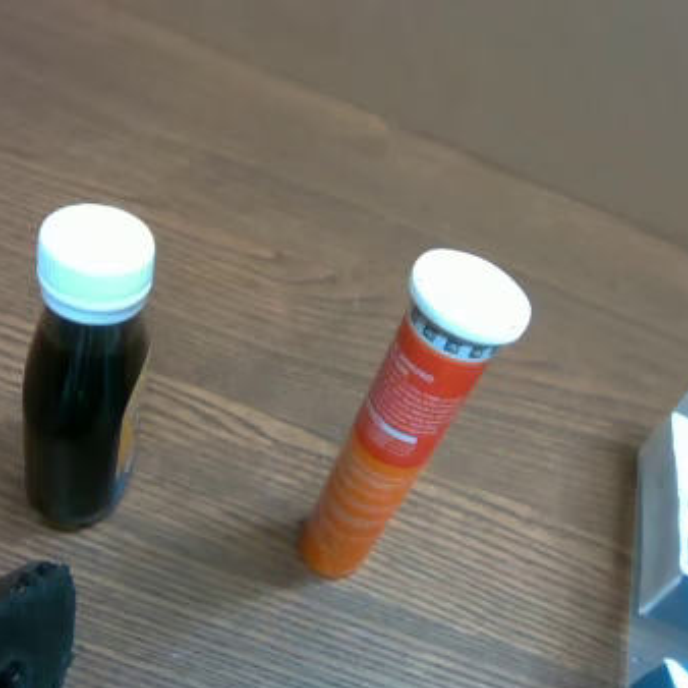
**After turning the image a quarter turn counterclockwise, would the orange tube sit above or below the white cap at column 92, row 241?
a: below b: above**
b

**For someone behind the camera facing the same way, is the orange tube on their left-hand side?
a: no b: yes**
a

